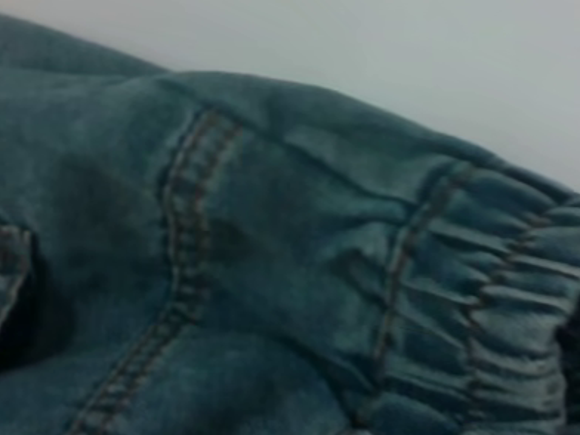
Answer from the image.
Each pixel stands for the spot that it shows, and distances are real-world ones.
the spot at pixel column 139, row 34 → the spot at pixel column 579, row 179 length:
6 in.
the spot at pixel column 335, row 51 depth (from camera):
12 in.
depth at the spot at pixel column 579, row 179:
10 in.
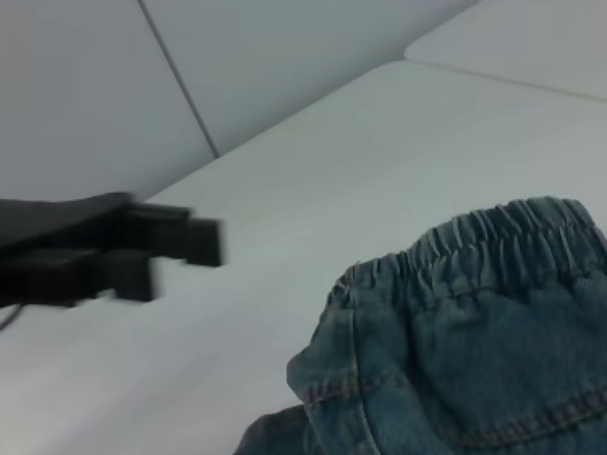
the spot at pixel column 148, row 67 → the denim at column 504, row 415 length:
22 in.
the denim at column 504, row 415 depth (from camera):
16 in.
depth at the spot at pixel column 191, row 47:
34 in.
